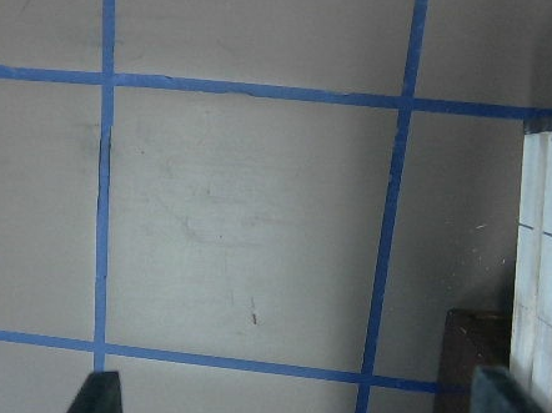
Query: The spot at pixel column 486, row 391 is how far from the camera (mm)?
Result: 134 millimeters
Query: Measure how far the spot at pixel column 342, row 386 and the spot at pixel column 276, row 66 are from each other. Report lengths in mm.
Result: 280 millimeters
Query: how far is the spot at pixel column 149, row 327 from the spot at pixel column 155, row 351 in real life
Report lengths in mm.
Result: 23 millimeters
